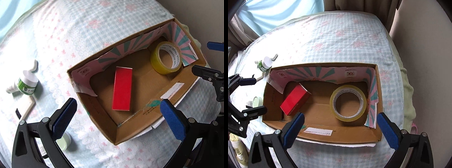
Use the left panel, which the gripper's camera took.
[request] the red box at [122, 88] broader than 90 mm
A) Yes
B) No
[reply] B)
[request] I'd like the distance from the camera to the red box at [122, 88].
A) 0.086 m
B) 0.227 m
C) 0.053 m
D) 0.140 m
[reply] B)
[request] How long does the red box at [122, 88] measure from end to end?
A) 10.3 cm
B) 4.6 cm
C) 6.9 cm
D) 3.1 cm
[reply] A)
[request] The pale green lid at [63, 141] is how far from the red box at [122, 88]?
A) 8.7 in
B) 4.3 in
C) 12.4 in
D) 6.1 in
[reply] A)
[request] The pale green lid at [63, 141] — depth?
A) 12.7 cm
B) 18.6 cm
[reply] B)
